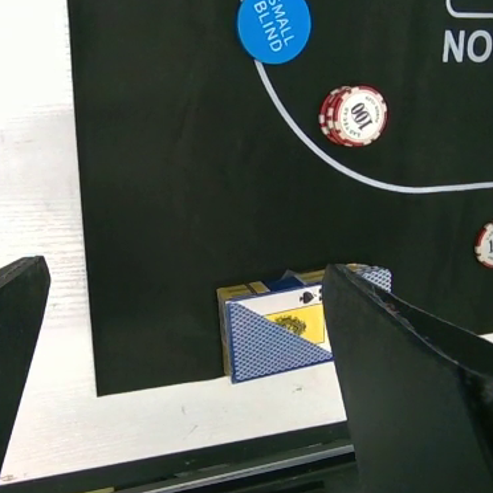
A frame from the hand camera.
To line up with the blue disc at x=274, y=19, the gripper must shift right.
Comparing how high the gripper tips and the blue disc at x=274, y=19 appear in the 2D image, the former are lower.
